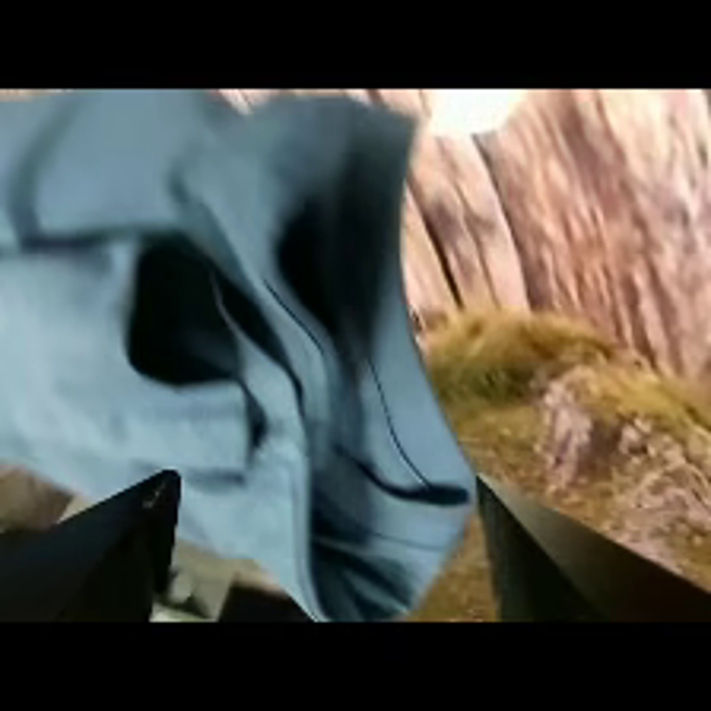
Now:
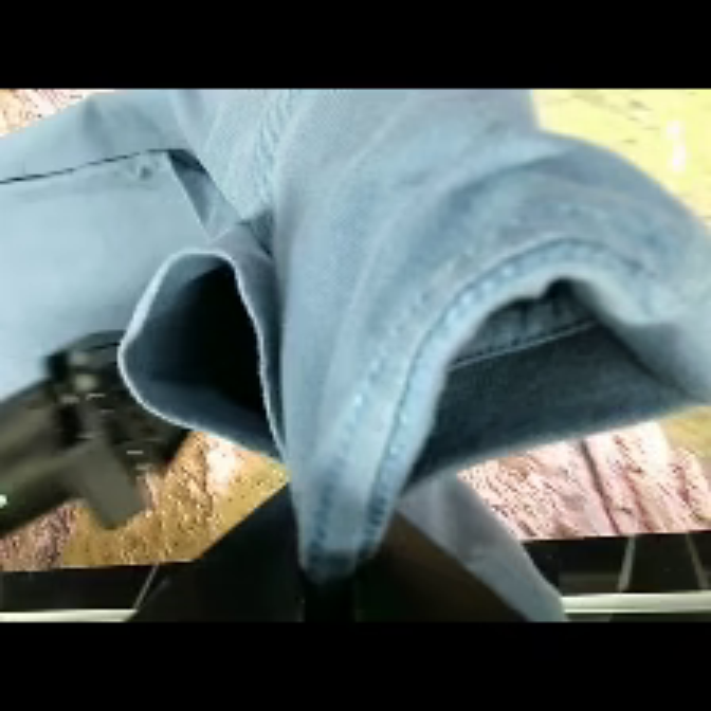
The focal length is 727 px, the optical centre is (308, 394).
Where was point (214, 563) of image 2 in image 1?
on the gripper
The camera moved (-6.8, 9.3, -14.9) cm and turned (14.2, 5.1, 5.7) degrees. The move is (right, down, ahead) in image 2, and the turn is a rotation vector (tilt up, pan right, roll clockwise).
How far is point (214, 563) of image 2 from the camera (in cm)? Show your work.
In image 1: it moves with the camera, so can't triangulate
Depth ≈ 13.8 cm
